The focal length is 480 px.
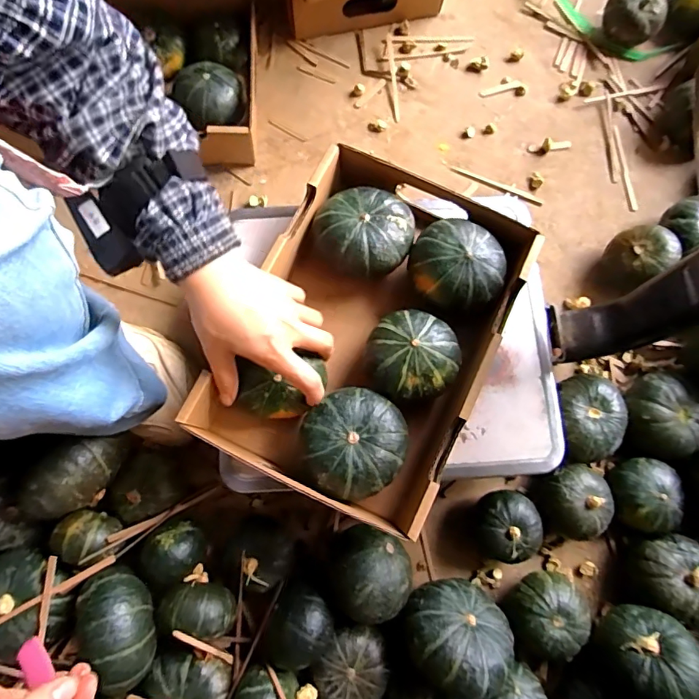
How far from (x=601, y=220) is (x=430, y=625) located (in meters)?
0.519

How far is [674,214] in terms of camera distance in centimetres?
57.1

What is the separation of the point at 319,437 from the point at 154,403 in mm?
171

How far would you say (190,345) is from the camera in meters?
0.586

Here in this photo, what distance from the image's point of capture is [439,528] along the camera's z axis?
20.56 inches

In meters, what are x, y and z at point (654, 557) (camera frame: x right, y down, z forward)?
(0.306, 0.208, 0.482)

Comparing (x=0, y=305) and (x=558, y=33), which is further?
(x=558, y=33)

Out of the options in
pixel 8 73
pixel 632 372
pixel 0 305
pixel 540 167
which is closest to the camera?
pixel 0 305

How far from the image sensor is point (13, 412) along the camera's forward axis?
26.5 centimetres

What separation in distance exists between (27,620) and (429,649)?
37.2 cm

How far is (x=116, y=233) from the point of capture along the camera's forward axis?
0.348 meters

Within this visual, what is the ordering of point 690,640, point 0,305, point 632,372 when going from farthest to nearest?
1. point 632,372
2. point 690,640
3. point 0,305

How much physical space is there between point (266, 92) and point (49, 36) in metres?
0.443

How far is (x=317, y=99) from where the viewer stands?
659 mm

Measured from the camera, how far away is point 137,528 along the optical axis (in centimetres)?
47.9

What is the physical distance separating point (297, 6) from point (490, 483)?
0.642 m

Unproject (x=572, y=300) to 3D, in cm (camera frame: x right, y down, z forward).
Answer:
(27.2, -5.9, 58.6)

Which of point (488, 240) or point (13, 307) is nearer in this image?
point (13, 307)

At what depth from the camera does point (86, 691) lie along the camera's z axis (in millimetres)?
328

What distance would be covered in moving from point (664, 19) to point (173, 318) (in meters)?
0.748

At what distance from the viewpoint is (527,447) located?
461mm

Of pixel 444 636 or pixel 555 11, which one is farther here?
pixel 555 11

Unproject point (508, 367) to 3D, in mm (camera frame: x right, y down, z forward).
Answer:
(161, 18, 486)
